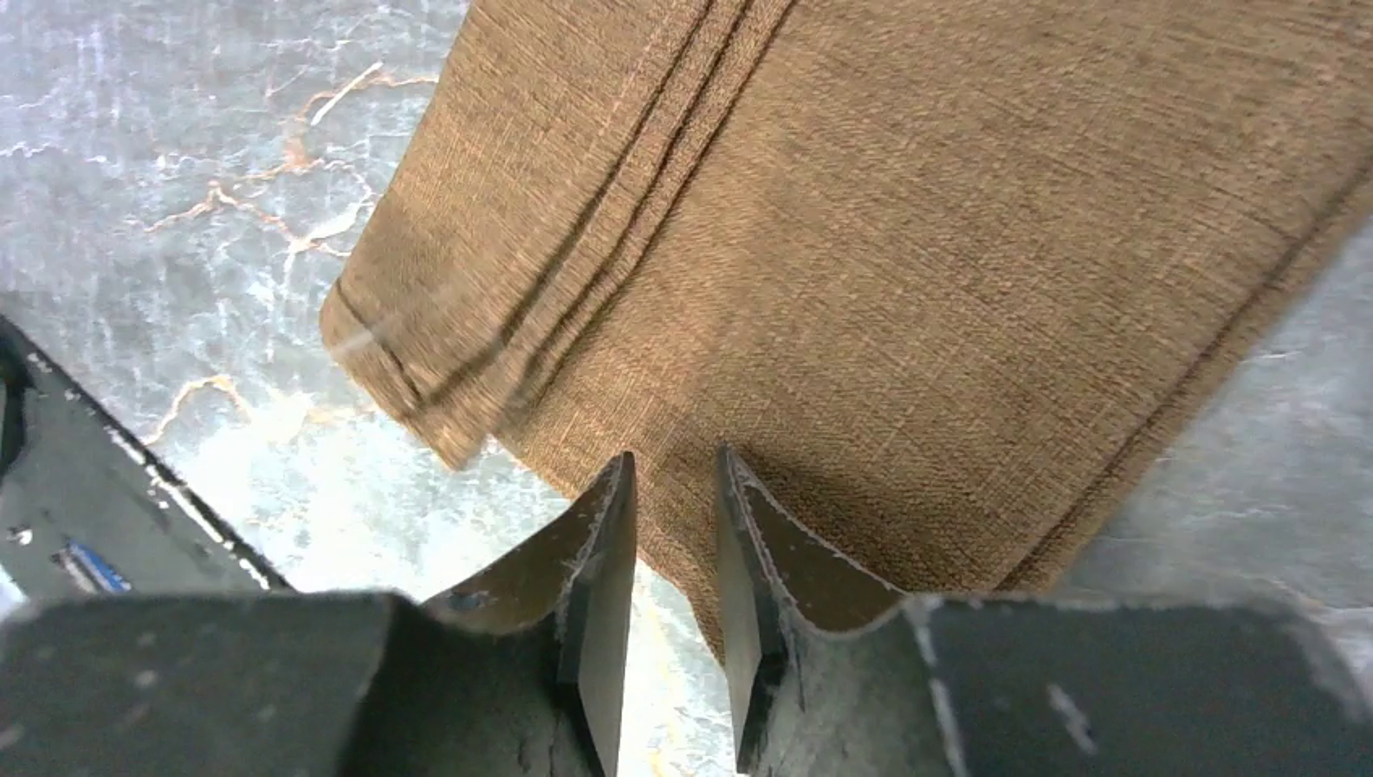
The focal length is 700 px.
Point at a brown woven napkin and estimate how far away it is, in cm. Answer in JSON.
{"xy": [899, 242], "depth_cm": 12.6}
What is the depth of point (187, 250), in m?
0.248
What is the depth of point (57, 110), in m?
0.283
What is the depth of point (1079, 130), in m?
0.112
